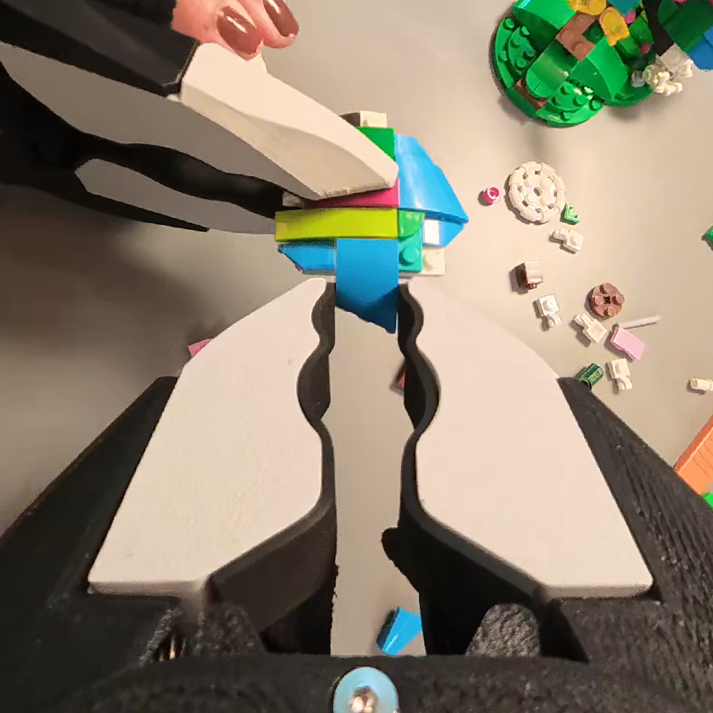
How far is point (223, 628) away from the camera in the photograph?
0.06m

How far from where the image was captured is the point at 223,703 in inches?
2.07

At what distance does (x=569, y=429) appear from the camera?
8.5 centimetres

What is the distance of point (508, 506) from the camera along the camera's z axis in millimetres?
74

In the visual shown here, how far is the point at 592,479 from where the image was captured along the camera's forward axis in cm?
7.7

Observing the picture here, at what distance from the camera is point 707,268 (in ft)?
0.88

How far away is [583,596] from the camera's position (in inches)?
2.53

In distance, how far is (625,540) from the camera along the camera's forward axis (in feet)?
0.23

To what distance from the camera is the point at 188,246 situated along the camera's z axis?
0.21 meters
